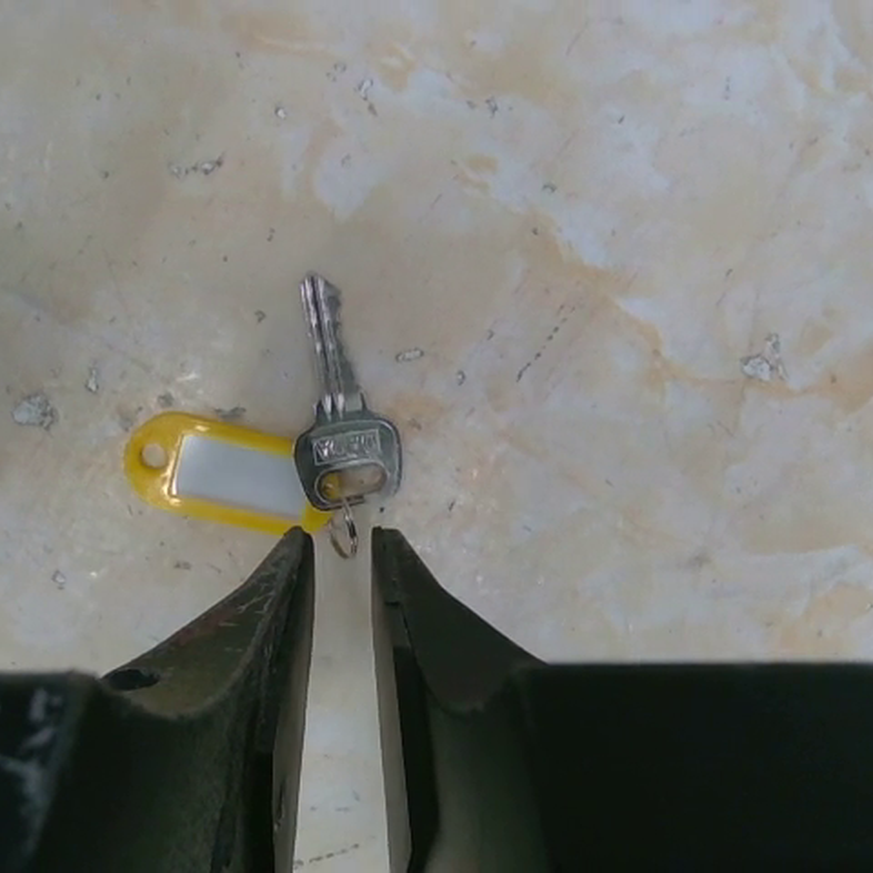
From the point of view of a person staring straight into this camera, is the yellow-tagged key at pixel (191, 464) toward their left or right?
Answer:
right
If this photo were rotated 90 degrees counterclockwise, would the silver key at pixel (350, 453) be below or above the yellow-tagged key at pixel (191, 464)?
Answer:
above
